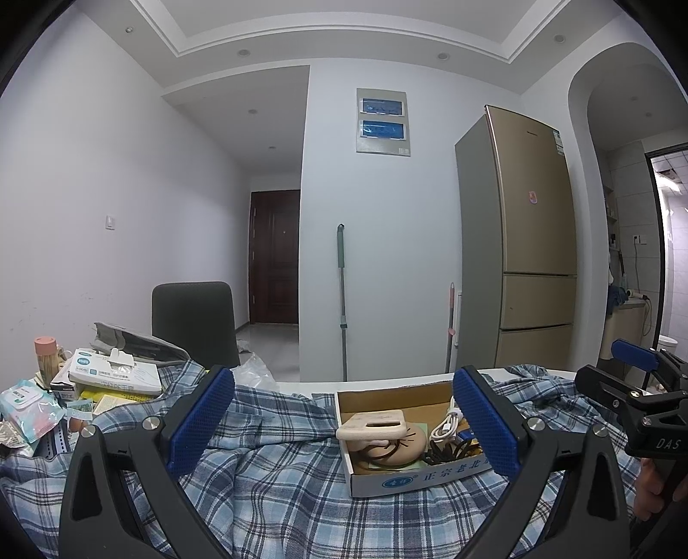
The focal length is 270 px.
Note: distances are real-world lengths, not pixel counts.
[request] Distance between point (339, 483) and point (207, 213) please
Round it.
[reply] 3.01m.
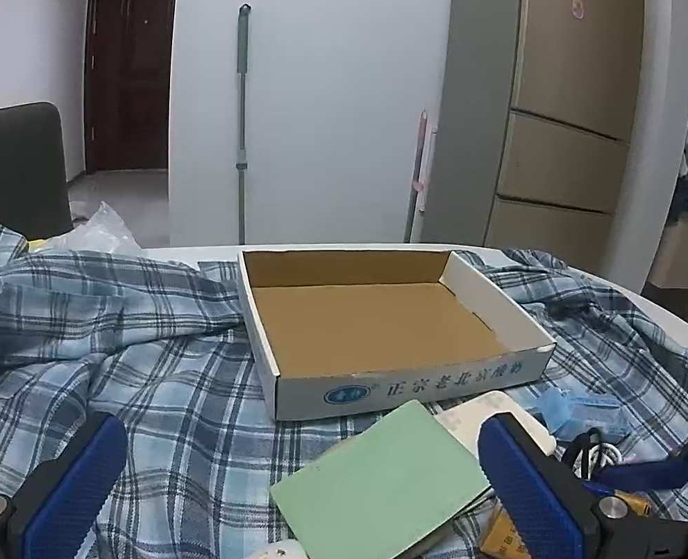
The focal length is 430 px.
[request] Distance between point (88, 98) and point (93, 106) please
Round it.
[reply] 0.10m.
